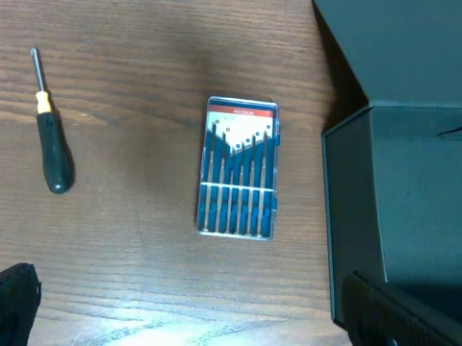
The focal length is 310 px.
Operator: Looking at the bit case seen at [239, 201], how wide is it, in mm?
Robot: 72 millimetres
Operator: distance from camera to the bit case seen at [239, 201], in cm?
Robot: 29.0 centimetres
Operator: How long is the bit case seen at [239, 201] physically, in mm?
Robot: 135 millimetres
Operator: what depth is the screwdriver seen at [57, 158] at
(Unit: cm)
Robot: 27.9 centimetres
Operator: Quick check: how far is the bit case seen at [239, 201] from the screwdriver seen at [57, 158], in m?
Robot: 0.169 metres
